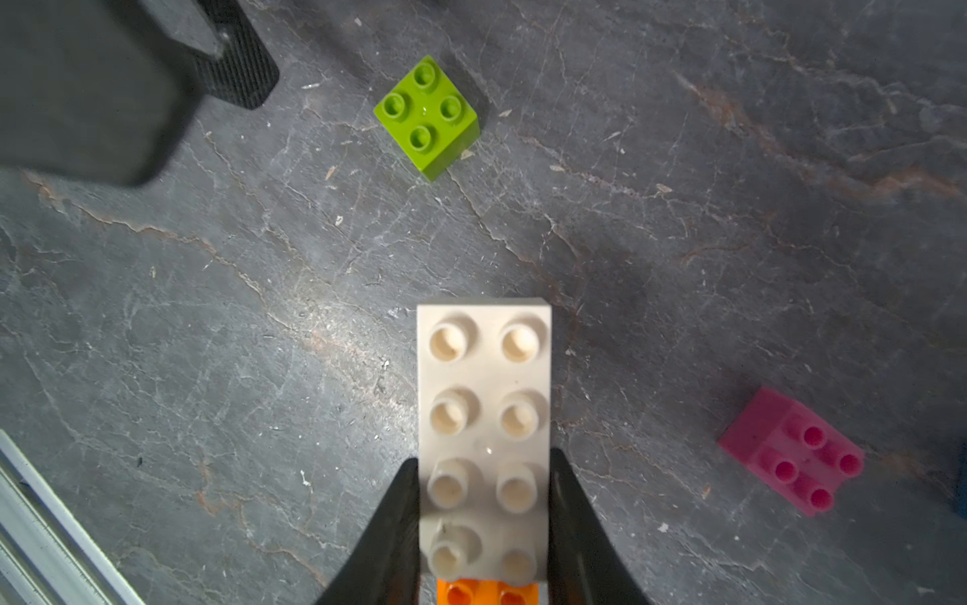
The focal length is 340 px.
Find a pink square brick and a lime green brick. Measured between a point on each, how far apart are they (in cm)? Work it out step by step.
Pink square brick: pixel (780, 439), depth ≈ 13.3 cm
Lime green brick: pixel (424, 112), depth ≈ 13.8 cm
Difference across the image ≈ 18.7 cm
Depth difference = 13.8 − 13.3 = 0.5 cm
Straight-line distance = √(difference across the image² + depth difference²) = √(18.7² + 0.5²) = 18.7 cm
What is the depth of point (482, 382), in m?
0.083
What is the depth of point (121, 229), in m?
0.173
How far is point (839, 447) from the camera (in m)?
0.130
